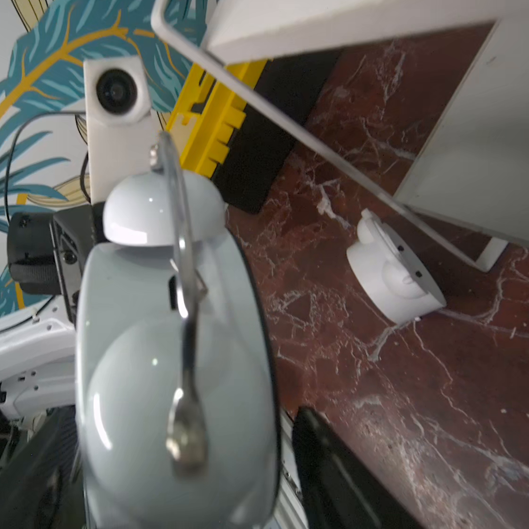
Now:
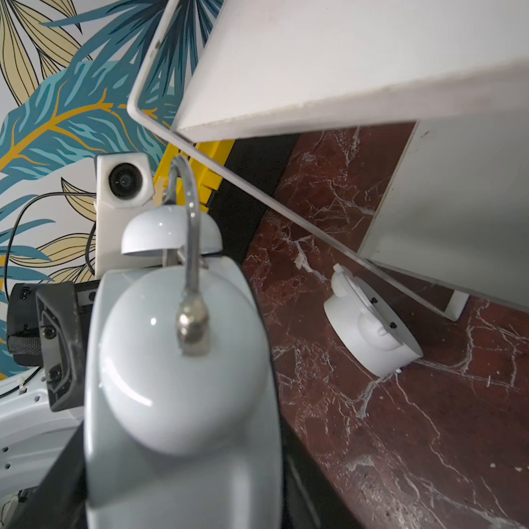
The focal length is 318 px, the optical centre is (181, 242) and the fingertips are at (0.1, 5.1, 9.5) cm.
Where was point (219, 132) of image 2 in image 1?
[252, 49]
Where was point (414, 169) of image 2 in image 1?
[473, 99]
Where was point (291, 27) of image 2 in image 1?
out of view
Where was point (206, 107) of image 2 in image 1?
[244, 16]
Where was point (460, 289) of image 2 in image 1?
[501, 236]
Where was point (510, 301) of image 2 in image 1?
out of view
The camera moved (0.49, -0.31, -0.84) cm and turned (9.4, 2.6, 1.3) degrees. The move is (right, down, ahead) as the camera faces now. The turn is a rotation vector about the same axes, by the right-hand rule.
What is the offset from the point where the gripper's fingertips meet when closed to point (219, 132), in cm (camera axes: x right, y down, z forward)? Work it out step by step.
Match in image 1: (252, 49)
Lens distortion: small, but non-square pixels can throw off triangulation
Estimated depth ≈ 12.8 cm
Right of the camera ≈ 1.6 cm
Down from the camera ≈ -4.1 cm
From the fingertips = (right, down, depth) − fingertips = (1.6, -4.1, 12.8) − (0.1, 5.1, 9.5) = (1.5, -9.2, 3.3) cm
Between the fingers? no
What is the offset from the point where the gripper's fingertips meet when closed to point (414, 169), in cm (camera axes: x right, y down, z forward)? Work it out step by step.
Match in image 1: (473, 99)
Lens distortion: small, but non-square pixels can throw off triangulation
Estimated depth ≈ 22.7 cm
Right of the camera ≈ 16.7 cm
Down from the camera ≈ -4.9 cm
From the fingertips = (right, down, depth) − fingertips = (16.7, -4.9, 22.7) − (0.1, 5.1, 9.5) = (16.6, -10.0, 13.2) cm
Between the fingers? no
